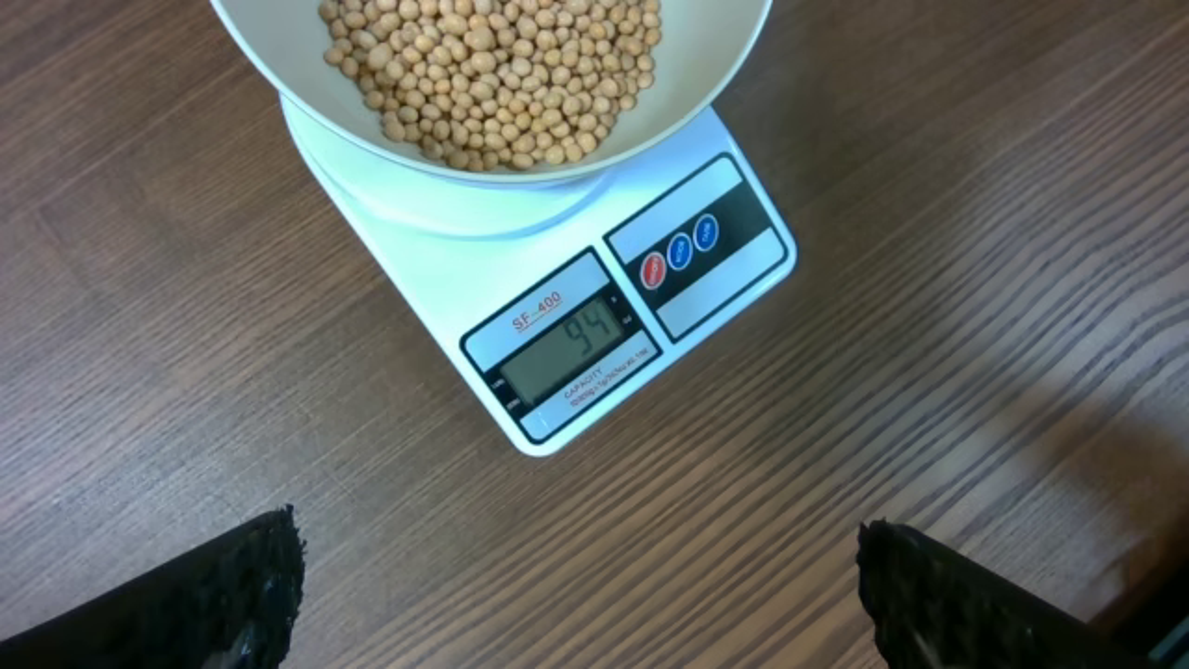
Query: To get the display onto the bowl at (x=279, y=28), is the required image direction down or up?
Result: up
Query: Which side of the image would the display move toward on its way to the bowl at (x=279, y=28), the left or the right?
Result: left
Query: Horizontally in the photo, is the path from the white scale at (x=571, y=279) to the bowl at (x=279, y=28) to the right or to the left?
Result: left
Query: Starting at the bowl at (x=279, y=28) in the picture, would you move down or up to reach the white scale at (x=571, y=279)?
Result: down
Query: Estimate the width of the display: is it below 0.04m?
Result: yep
